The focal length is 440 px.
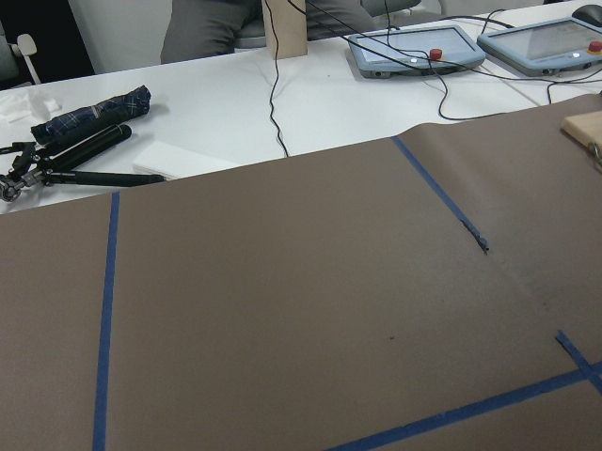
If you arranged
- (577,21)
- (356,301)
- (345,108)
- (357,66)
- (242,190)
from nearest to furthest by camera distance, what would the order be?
1. (356,301)
2. (242,190)
3. (345,108)
4. (357,66)
5. (577,21)

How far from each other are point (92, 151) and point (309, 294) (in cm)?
60.1

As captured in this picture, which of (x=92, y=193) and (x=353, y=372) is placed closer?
(x=353, y=372)

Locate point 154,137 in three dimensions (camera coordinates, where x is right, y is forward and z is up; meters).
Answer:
(-0.300, 0.894, 0.185)

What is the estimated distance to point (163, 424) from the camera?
357 mm

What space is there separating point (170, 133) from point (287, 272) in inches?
22.00

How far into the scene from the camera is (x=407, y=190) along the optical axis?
55.6 centimetres

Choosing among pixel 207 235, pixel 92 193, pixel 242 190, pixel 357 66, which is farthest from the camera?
pixel 357 66

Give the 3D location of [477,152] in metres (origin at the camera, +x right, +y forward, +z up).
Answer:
(0.243, 0.606, 0.104)

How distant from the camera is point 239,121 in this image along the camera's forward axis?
0.922m

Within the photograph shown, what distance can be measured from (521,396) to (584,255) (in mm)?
193

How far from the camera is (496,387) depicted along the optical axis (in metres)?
0.363

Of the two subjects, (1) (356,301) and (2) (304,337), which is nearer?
(2) (304,337)

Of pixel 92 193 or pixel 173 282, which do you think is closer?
pixel 173 282

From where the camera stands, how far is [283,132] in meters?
0.881

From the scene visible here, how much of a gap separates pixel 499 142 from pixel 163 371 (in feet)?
1.736

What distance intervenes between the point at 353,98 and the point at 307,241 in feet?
1.860

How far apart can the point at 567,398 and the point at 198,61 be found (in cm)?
111.7

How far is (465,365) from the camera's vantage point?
0.380 m

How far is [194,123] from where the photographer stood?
92.7cm

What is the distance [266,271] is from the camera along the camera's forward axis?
47.1 cm

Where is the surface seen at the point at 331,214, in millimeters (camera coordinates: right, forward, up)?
(36, 532, 16)

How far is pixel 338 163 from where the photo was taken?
1.989 feet
